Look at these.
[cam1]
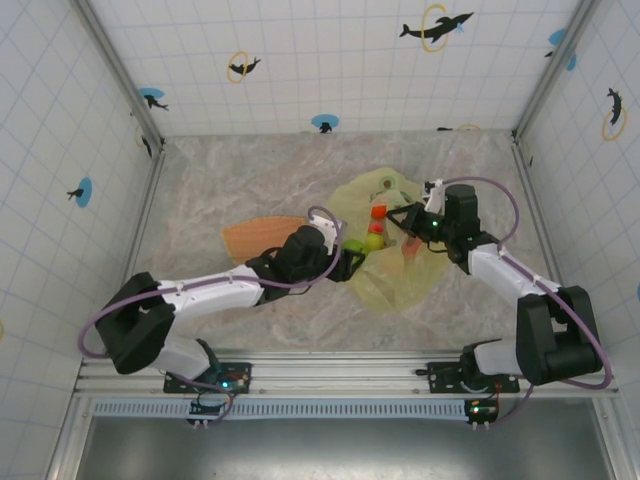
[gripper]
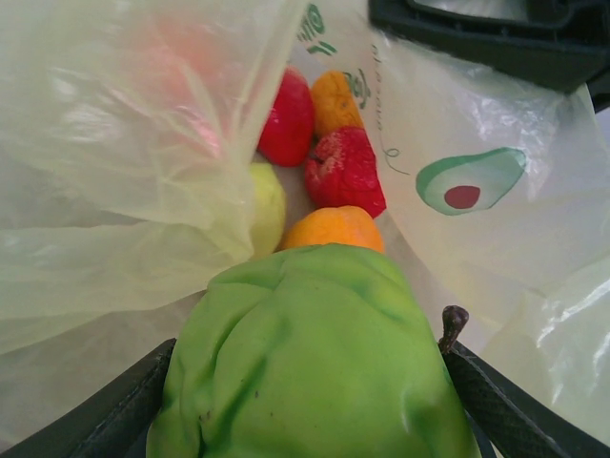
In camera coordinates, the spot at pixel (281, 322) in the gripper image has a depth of 76 millimetres.
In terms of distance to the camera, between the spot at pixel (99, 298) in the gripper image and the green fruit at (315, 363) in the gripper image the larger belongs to the spot at pixel (99, 298) in the gripper image.
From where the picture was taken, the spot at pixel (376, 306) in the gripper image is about 84 millimetres away.
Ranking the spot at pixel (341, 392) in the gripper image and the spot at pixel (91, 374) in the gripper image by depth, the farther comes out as the spot at pixel (91, 374) in the gripper image.
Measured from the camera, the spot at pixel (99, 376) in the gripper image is 184 millimetres away.
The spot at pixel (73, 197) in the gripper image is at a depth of 216 millimetres.
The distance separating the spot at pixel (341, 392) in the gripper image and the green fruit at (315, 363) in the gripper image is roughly 7 millimetres.
